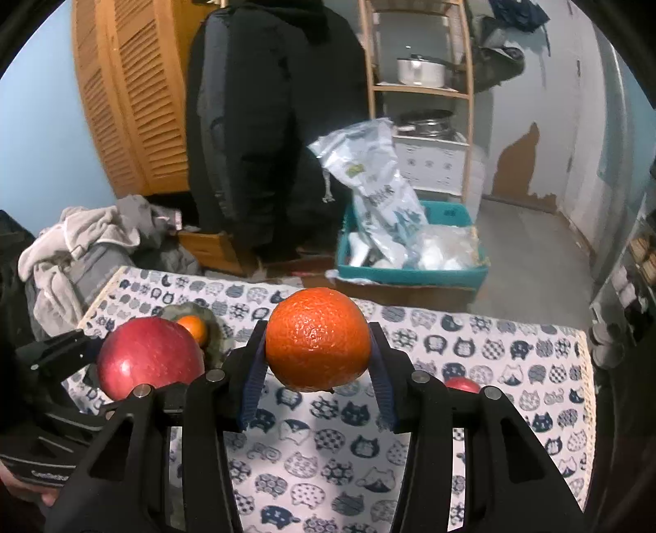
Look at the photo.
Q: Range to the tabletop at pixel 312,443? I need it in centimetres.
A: The range from the camera to the tabletop at pixel 312,443 is 28.0 centimetres.
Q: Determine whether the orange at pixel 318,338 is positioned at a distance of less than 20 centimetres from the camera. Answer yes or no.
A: Yes
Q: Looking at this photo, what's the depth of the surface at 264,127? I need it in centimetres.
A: The camera is separated from the surface at 264,127 by 51.2 centimetres.
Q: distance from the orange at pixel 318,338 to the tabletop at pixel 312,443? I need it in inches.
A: As the crow flies, the orange at pixel 318,338 to the tabletop at pixel 312,443 is 11.3 inches.
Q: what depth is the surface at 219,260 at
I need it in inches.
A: From the viewpoint of this photo, the surface at 219,260 is 40.3 inches away.
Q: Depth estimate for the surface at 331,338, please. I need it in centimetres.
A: Relative to the camera, the surface at 331,338 sits at a depth of 8.9 centimetres.
